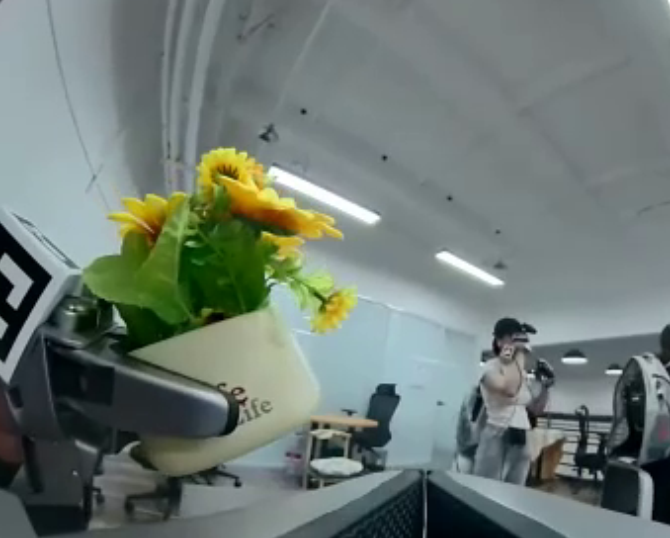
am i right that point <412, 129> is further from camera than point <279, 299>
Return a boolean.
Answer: false
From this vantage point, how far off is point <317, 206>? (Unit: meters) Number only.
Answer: 4.72
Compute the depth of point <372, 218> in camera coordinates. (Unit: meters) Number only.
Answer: 3.49
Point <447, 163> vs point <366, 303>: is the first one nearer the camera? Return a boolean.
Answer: true
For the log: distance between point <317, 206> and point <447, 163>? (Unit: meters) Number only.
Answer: 2.03
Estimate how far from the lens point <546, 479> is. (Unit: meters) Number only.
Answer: 2.96
